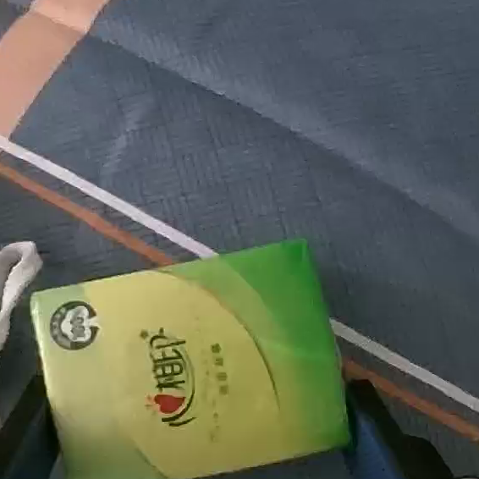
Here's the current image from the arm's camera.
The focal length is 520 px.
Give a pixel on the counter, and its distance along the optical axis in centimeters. I don't see any counter in this image.
Would the green tissue pack seen at 189,368 make it through a 8 cm-wide passage? True or false? true
